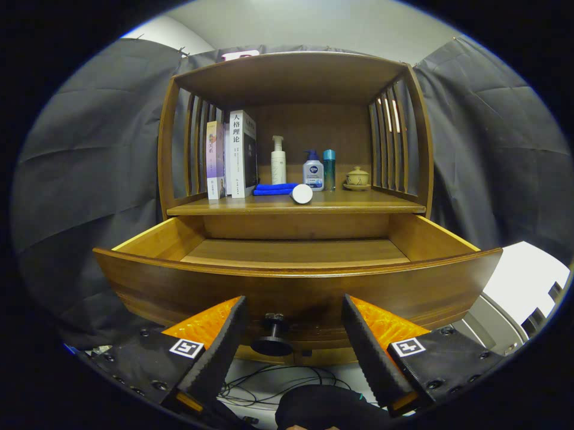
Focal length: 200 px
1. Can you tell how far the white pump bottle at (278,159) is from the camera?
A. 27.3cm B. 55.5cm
B.
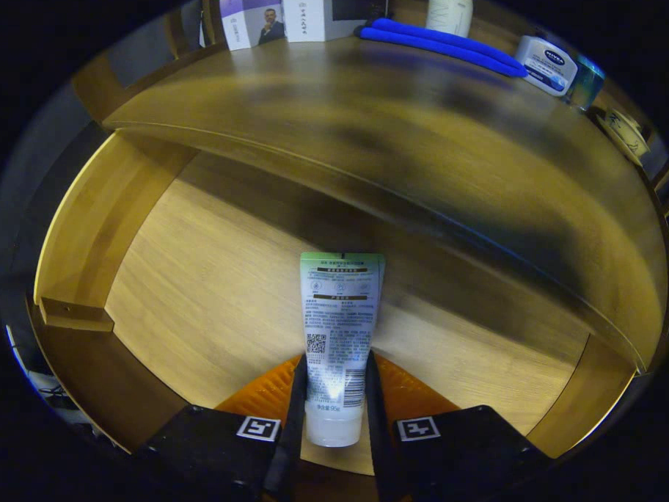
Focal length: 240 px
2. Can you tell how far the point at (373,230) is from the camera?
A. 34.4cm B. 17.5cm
B.
